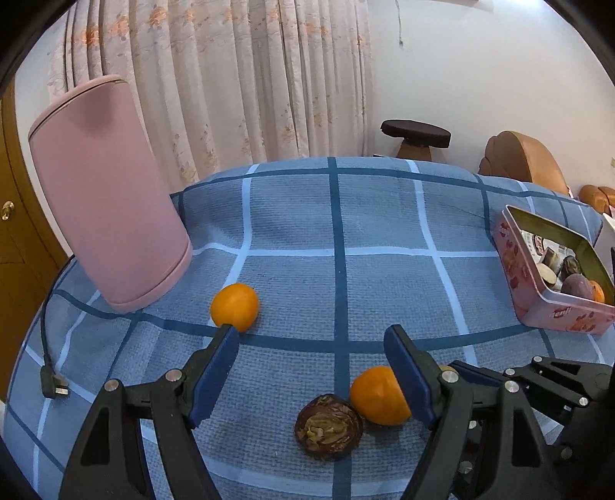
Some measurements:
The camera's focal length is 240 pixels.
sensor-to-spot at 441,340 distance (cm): 15.9
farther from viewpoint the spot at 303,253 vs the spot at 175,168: spot at 175,168
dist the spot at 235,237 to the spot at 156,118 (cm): 76.0
